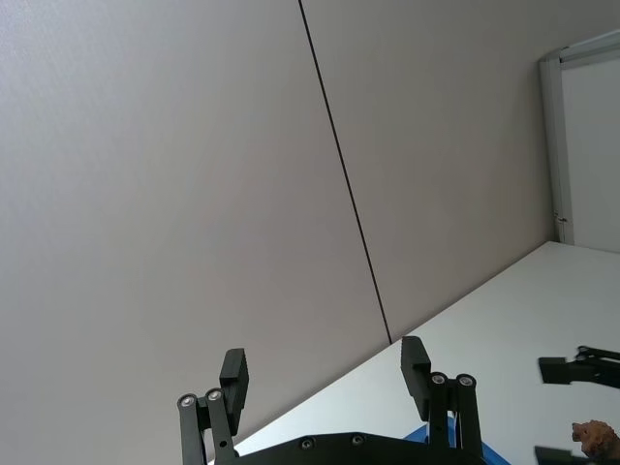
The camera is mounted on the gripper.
depth of the spot at (44, 447) - 40.5 cm
depth of the spot at (353, 15) - 51.4 cm
depth of the spot at (216, 283) - 47.5 cm
depth of the spot at (264, 185) - 48.8 cm
depth of the spot at (182, 76) - 42.6 cm
depth of the spot at (339, 226) - 54.8 cm
the spot at (221, 305) z-depth - 48.1 cm
d(the spot at (221, 305), the spot at (182, 76)) - 27.6 cm
